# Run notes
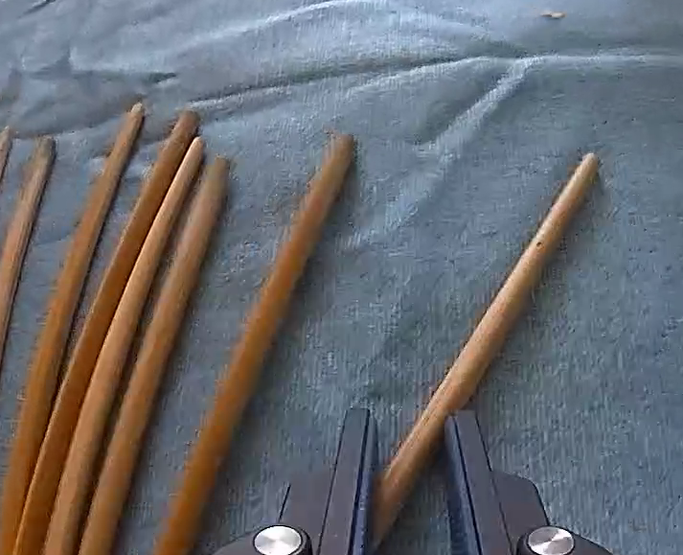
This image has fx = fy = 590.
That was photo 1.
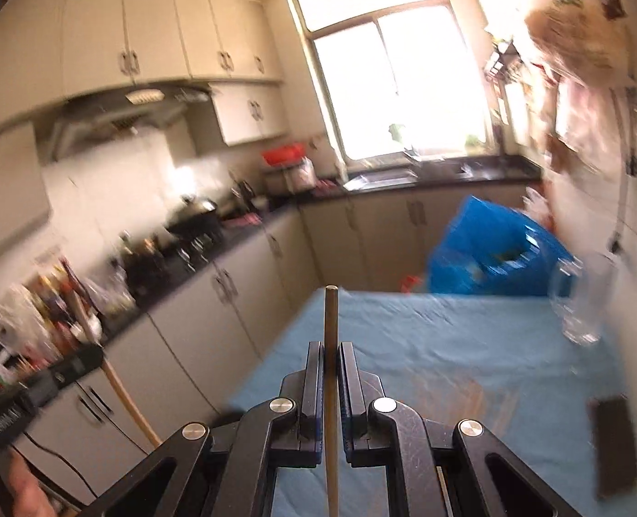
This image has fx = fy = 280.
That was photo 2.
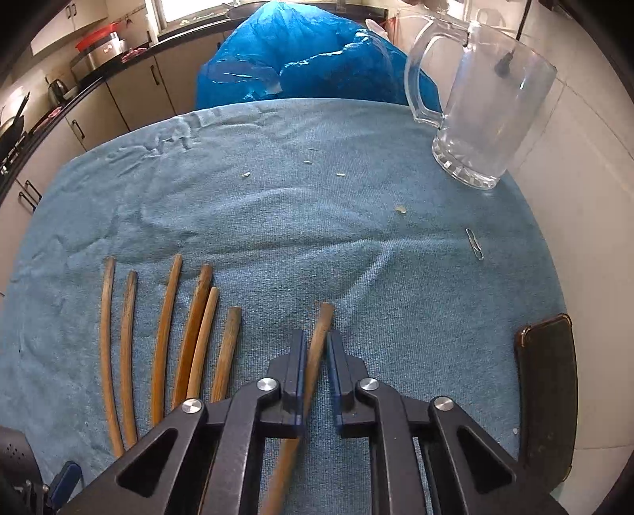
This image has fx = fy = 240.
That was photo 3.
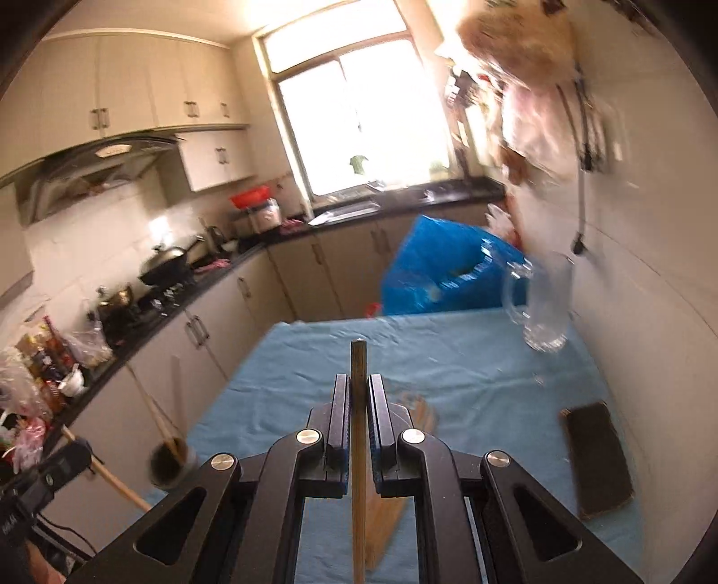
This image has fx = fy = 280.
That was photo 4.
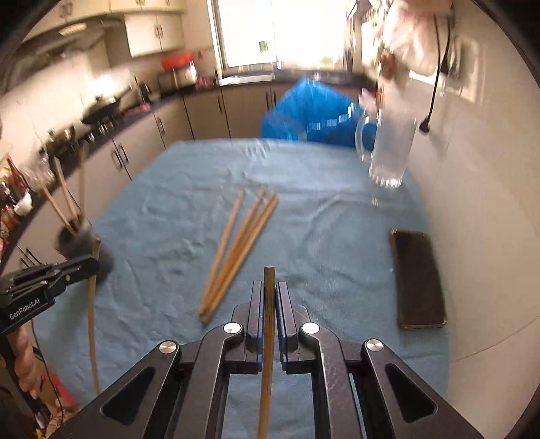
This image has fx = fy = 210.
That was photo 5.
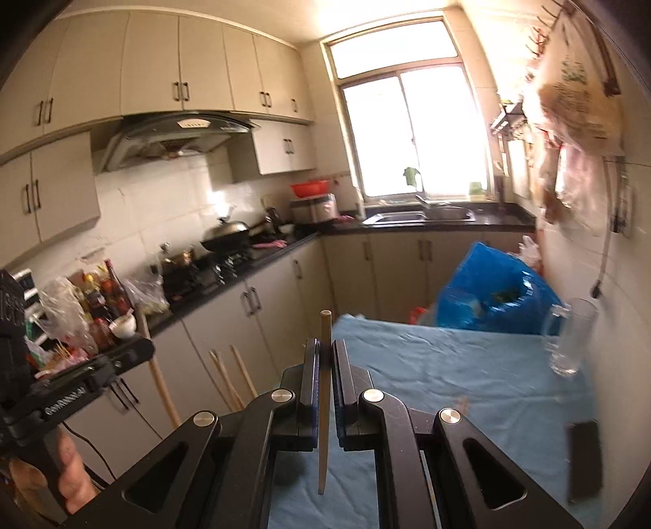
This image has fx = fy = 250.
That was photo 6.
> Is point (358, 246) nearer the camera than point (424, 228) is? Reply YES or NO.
NO
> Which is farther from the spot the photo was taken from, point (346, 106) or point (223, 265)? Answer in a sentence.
In this photo, of point (346, 106) and point (223, 265), the more distant one is point (346, 106).
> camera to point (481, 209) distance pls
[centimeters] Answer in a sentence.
From the viewpoint of this photo, point (481, 209) is 152.6 cm away.
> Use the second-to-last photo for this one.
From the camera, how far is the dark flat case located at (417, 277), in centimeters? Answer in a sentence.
The scene depth at the dark flat case located at (417, 277) is 23.1 cm.
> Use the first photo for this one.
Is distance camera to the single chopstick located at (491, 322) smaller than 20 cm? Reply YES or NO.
YES
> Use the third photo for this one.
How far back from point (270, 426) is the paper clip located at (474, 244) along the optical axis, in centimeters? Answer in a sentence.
The depth gap between point (270, 426) and the farther paper clip located at (474, 244) is 8.9 cm.
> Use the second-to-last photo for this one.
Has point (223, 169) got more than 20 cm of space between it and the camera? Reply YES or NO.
YES
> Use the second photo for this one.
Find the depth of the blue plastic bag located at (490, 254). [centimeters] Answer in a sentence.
As far as I can tell, the blue plastic bag located at (490, 254) is 74.5 cm from the camera.
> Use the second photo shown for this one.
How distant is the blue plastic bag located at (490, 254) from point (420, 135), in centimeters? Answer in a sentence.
The direct distance between point (420, 135) and the blue plastic bag located at (490, 254) works out to 139.1 cm.
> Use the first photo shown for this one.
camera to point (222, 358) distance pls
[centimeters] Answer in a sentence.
In camera coordinates, point (222, 358) has a depth of 14.9 cm.
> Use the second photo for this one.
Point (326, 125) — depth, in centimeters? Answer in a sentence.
The z-distance from the camera to point (326, 125) is 198.7 cm.
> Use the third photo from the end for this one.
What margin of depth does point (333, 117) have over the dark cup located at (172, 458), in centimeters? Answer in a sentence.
Subtracting the depth of the dark cup located at (172, 458) from that of point (333, 117) gives 143.2 cm.
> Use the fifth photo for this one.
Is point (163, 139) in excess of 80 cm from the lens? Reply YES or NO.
YES
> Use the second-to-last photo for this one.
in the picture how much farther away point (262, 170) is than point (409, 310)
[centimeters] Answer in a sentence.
The front-to-back separation from point (409, 310) back to point (262, 170) is 23.1 cm.
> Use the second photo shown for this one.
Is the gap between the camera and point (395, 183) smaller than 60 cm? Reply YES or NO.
NO
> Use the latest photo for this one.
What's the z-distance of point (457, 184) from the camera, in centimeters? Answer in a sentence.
Measured from the camera, point (457, 184) is 166.9 cm away.
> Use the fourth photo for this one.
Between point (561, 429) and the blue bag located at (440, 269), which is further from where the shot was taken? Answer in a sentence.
When the blue bag located at (440, 269) and point (561, 429) are compared by camera distance, the farther is the blue bag located at (440, 269).
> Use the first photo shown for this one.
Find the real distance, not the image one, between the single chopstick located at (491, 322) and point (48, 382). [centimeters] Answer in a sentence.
Between the single chopstick located at (491, 322) and point (48, 382), the distance is 12.2 cm.
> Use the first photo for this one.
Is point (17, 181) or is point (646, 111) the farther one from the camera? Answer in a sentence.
Looking at point (17, 181) and point (646, 111), the one further back is point (17, 181).
